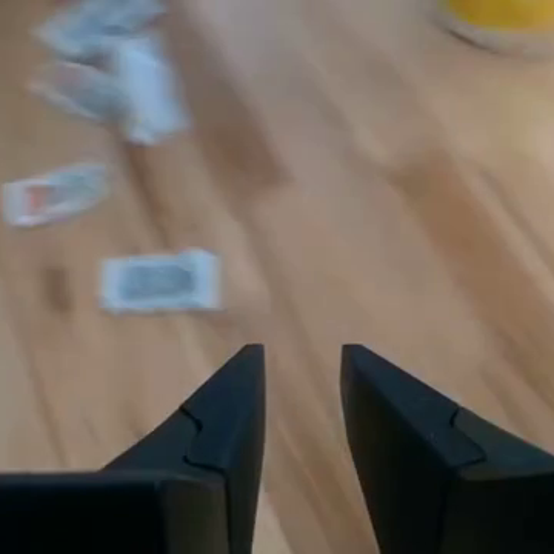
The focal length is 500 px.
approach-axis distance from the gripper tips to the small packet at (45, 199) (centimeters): 21.0
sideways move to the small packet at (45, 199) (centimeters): 14.6 left
